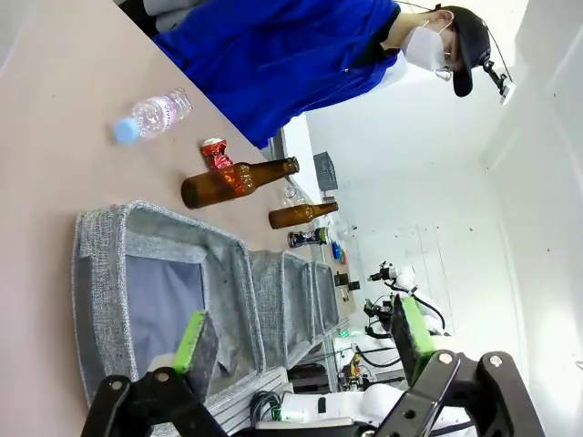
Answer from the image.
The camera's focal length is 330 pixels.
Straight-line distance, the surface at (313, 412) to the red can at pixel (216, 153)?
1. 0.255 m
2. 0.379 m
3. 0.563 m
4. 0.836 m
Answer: 4
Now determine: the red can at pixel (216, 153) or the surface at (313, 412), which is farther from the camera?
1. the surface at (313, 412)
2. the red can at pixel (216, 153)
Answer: 1
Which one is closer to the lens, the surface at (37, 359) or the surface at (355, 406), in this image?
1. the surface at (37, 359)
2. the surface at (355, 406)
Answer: 1
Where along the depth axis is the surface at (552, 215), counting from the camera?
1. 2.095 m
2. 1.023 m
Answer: 1
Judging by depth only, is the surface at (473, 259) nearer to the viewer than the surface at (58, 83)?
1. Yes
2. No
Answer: 2
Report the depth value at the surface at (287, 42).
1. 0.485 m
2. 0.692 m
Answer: 2
